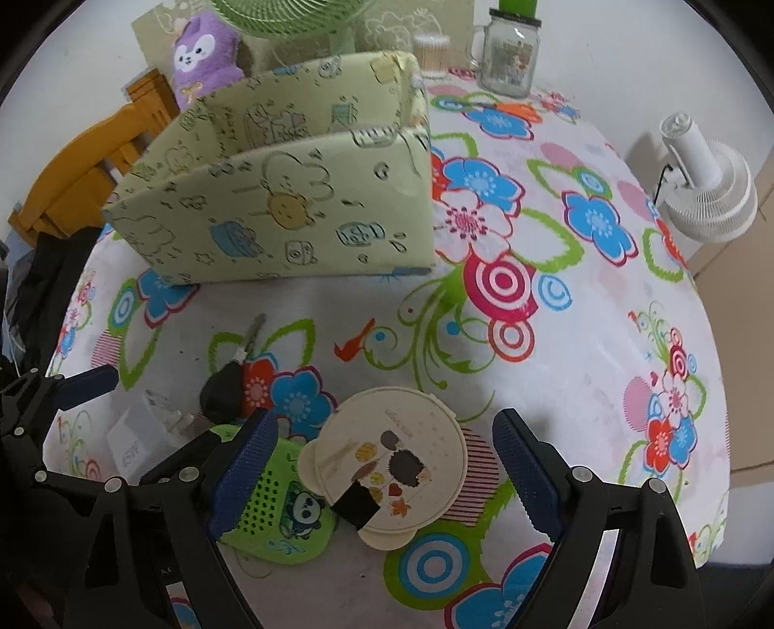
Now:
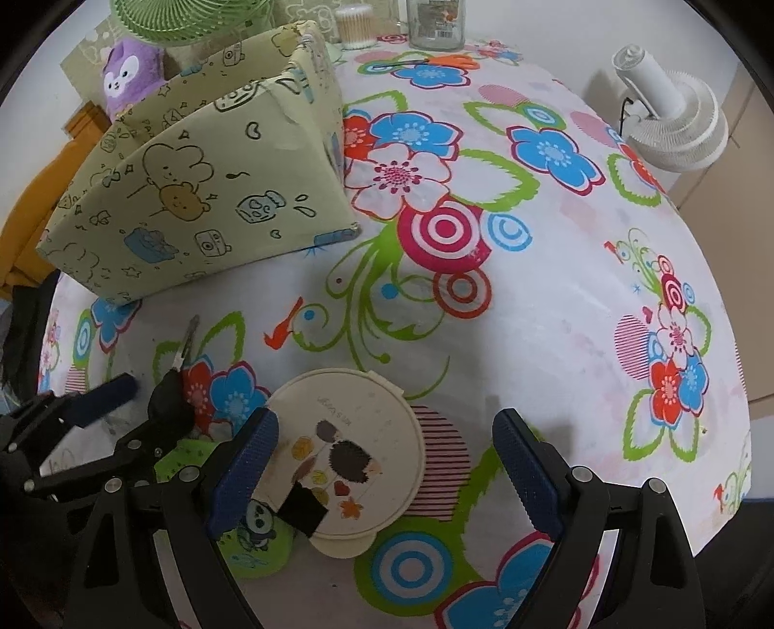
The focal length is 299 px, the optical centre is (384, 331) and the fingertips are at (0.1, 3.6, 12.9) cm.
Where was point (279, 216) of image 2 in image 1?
[374, 245]
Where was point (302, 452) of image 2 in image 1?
[366, 455]
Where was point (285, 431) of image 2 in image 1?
[351, 435]
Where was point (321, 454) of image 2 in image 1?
[383, 458]
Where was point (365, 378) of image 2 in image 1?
[428, 399]
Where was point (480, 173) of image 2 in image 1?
[536, 234]
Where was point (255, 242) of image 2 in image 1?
[341, 261]
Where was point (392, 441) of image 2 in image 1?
[443, 454]
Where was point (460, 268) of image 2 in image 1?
[512, 318]
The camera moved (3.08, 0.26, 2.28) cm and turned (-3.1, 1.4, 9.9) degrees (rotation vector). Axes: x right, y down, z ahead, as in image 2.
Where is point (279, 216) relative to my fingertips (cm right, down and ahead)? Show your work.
In image 1: (374, 245)
Lens distortion: too large to triangulate
Depth by eye ≈ 12.3 cm
Right of the camera ≈ -4.8 cm
Down from the camera ≈ -5.3 cm
From the fingertips = (right, down, depth) − fingertips = (-4.8, -5.3, 12.3) − (0.1, 3.6, 12.9) = (-4.9, -8.9, -0.6) cm
If I closed now, would that point be between the fingertips? no
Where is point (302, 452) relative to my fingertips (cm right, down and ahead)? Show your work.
In image 1: (366, 455)
Lens distortion: too large to triangulate
Depth by eye ≈ 11.1 cm
Right of the camera ≈ -3.3 cm
Down from the camera ≈ 4.9 cm
From the fingertips = (right, down, depth) − fingertips = (-3.3, 4.9, 11.1) − (0.1, 3.6, 12.9) = (-3.4, 1.3, -1.8) cm
If I closed now, would that point be between the fingertips? maybe
